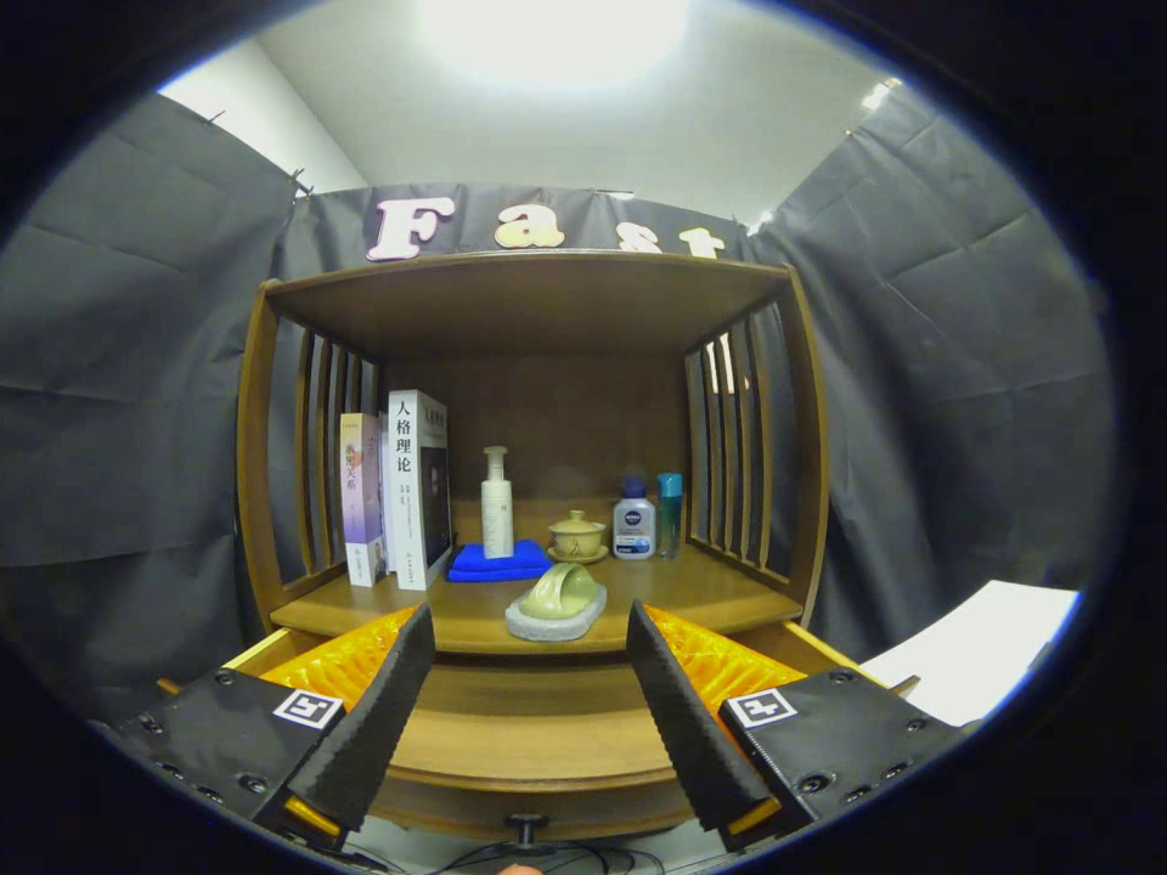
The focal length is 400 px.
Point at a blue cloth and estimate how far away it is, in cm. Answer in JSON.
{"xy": [520, 566], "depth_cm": 48.9}
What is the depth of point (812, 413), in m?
0.31
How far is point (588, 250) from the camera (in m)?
0.32
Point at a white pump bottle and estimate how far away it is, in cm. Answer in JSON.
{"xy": [494, 487], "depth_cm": 55.1}
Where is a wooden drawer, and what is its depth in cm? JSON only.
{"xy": [531, 733], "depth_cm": 28.4}
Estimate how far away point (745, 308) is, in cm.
40.7
